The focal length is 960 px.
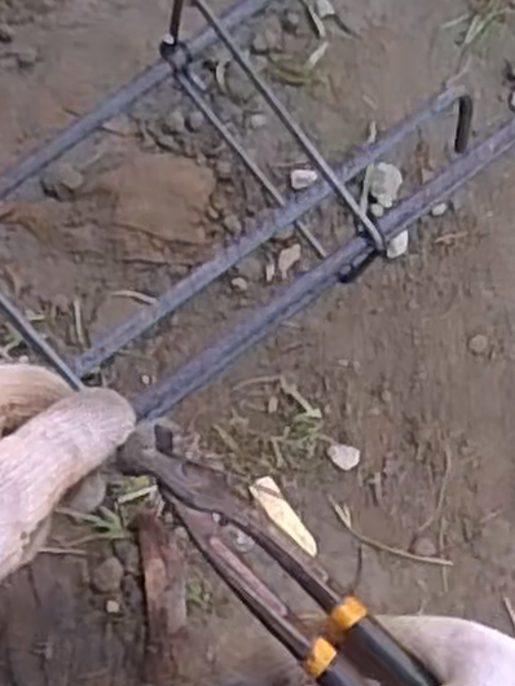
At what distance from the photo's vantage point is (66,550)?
1.911 ft

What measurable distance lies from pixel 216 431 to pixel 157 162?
0.173 m

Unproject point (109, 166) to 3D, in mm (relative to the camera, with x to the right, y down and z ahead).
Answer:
(-91, -108, 623)

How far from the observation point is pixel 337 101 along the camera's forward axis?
0.631 meters

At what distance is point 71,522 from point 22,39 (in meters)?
0.302

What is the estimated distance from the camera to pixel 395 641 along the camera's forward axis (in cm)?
36.9

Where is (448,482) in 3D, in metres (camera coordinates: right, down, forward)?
(0.122, 0.089, 0.601)

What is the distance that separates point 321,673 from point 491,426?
0.301 metres

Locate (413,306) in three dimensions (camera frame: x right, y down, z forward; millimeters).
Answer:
(101, -24, 622)

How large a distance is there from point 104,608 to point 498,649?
0.292 m

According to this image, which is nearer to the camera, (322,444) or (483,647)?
(483,647)

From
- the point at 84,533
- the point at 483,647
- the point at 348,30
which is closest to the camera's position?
the point at 483,647

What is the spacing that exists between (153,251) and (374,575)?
0.247m

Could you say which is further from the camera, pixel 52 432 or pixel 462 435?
pixel 462 435

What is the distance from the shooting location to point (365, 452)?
60.3cm

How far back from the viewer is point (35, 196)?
0.620 m

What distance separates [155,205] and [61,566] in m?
0.231

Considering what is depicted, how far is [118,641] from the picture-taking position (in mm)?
567

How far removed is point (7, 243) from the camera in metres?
0.619

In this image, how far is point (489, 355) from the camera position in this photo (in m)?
0.616

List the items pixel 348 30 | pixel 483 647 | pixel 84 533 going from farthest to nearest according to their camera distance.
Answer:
pixel 348 30 > pixel 84 533 > pixel 483 647

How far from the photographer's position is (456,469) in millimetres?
602

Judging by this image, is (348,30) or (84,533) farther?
(348,30)
